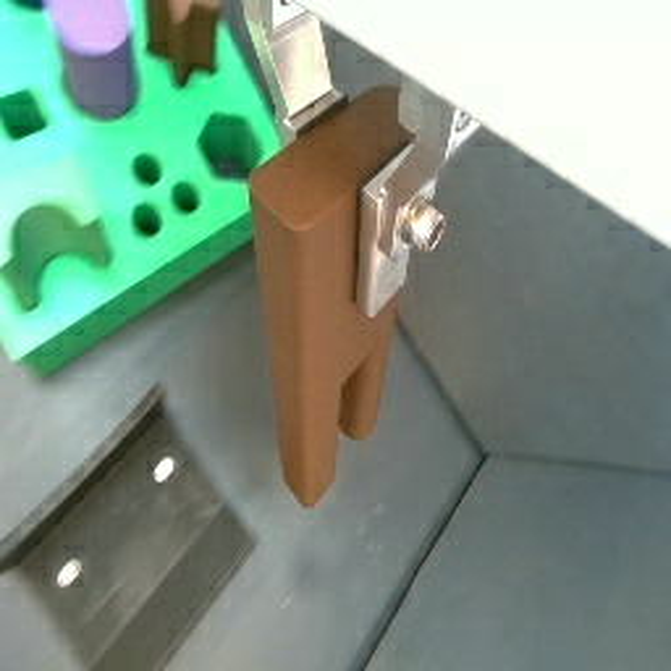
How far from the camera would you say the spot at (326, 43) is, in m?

Estimated at 0.38 meters.

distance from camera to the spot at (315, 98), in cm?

Estimated at 14 centimeters.

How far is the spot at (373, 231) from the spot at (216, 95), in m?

Approximately 0.27 meters.

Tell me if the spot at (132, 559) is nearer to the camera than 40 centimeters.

Yes

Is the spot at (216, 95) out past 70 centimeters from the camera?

No

